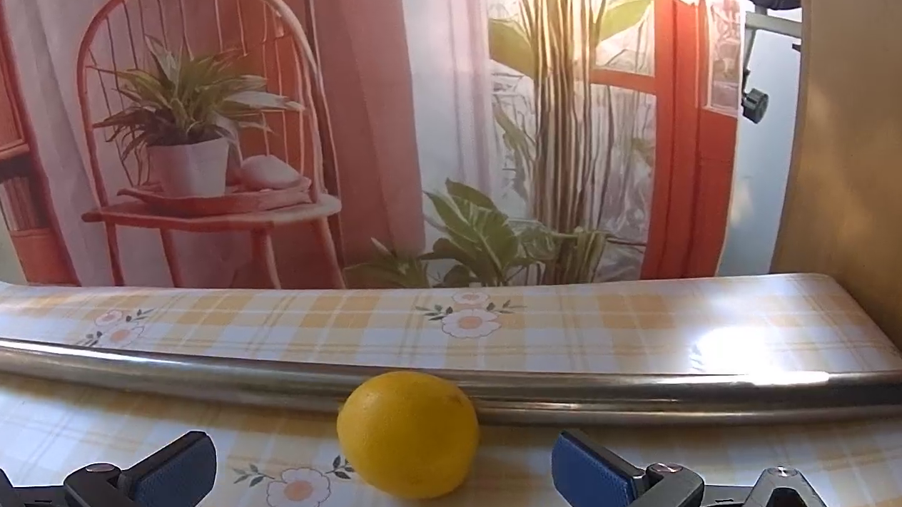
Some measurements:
- To stop the yellow lemon at pixel (407, 434) from being pushed sideways into the long metal pole at pixel (658, 388), which side of the yellow lemon at pixel (407, 434) should a stopper go on, right or left, as the camera sees it?
- right
- Reading across the image the way English is read, which one comes later, the yellow lemon at pixel (407, 434) or the long metal pole at pixel (658, 388)?
- the long metal pole
